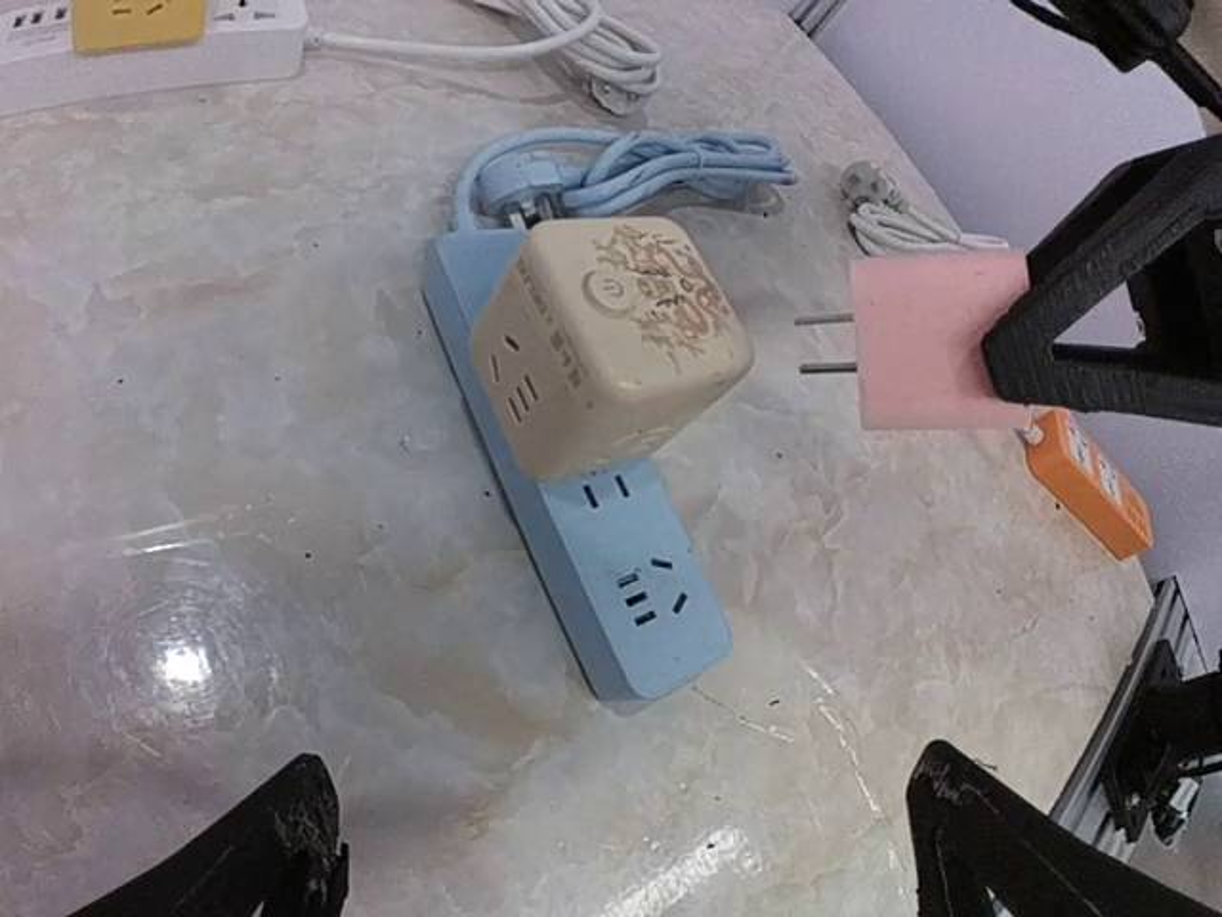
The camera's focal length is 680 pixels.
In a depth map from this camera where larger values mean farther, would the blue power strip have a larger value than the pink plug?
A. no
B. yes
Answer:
B
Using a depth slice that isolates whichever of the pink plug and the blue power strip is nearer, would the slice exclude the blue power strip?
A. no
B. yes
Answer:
B
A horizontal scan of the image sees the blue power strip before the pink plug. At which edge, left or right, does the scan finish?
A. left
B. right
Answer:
B
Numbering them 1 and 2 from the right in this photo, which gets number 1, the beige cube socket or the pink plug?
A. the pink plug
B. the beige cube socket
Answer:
A
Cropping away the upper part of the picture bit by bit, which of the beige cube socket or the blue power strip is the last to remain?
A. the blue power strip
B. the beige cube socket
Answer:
A
